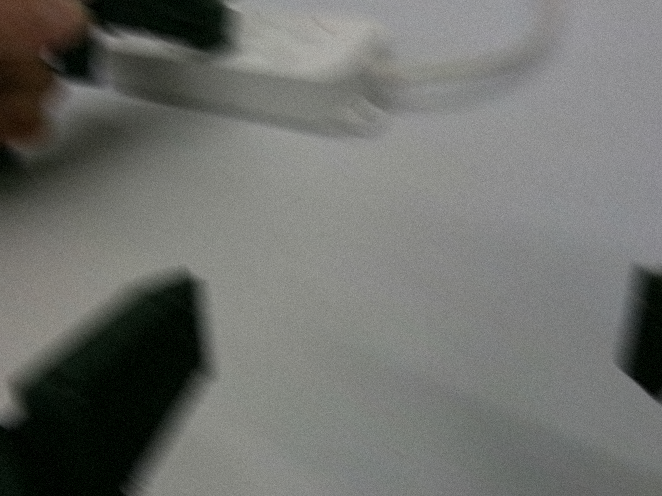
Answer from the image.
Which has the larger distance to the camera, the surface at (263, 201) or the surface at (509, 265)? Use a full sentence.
Of the surface at (263, 201) and the surface at (509, 265), the one sitting further away is the surface at (263, 201).
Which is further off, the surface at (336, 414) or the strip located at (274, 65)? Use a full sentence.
Of the surface at (336, 414) and the strip located at (274, 65), the one sitting further away is the strip located at (274, 65).
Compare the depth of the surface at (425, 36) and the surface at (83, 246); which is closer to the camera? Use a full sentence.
In the comparison between the surface at (425, 36) and the surface at (83, 246), the closer to the camera is the surface at (83, 246).
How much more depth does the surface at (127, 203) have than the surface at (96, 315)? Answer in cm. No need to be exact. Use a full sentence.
Compared with the surface at (96, 315), the surface at (127, 203) is farther from the lens by 5 centimetres.
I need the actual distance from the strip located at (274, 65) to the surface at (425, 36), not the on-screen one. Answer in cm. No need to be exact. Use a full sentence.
The strip located at (274, 65) and the surface at (425, 36) are 12 centimetres apart.
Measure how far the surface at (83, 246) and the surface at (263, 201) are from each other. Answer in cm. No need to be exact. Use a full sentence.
The surface at (263, 201) lies at a distance from the surface at (83, 246) of about 9 centimetres.
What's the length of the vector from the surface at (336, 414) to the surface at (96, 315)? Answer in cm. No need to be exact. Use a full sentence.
The 3D distance between the surface at (336, 414) and the surface at (96, 315) comes to 11 centimetres.
